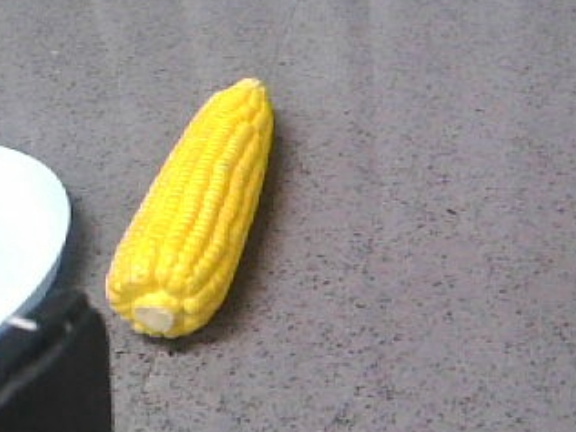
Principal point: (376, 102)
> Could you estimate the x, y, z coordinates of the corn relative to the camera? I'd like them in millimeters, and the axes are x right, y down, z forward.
(-84, 67, 373)
